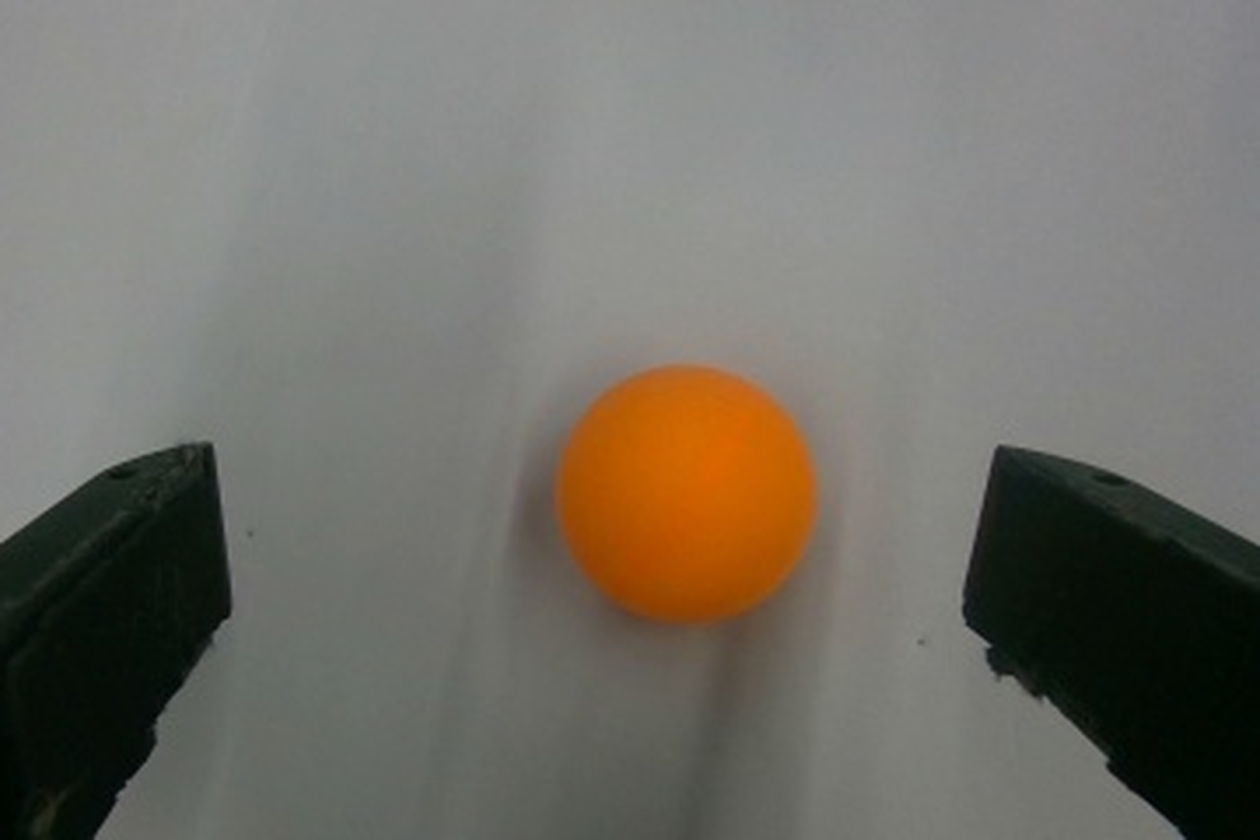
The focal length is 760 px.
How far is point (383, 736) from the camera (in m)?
0.14
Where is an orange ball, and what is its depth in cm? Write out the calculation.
Pixel: (684, 495)
Endpoints: (686, 365), (686, 621)
Apparent size = 621 - 365 = 256 px
Real size ~ 3.8 cm
Distance from the camera = focal length * real size / apparent size = 760 * 3.8 / 256 = 11.3 cm
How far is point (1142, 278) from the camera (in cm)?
13.7
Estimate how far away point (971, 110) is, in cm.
14.7
